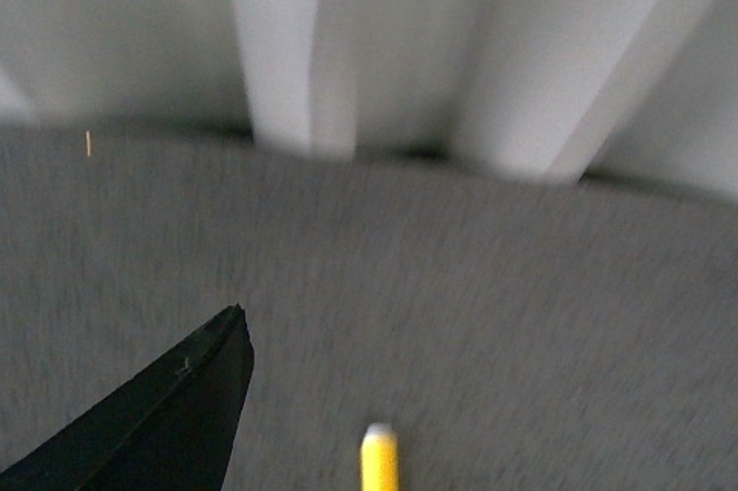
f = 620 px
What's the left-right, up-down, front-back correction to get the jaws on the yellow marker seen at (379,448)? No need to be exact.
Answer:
left 2 inches, down 7 inches, forward 5 inches
